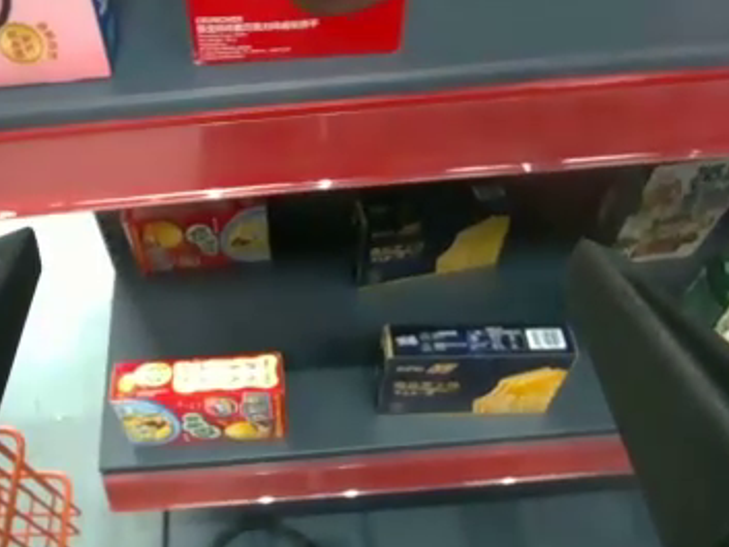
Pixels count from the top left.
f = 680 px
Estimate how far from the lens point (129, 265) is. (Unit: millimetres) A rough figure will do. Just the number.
792

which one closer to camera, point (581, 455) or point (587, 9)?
point (587, 9)

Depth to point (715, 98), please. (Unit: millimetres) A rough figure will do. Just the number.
344

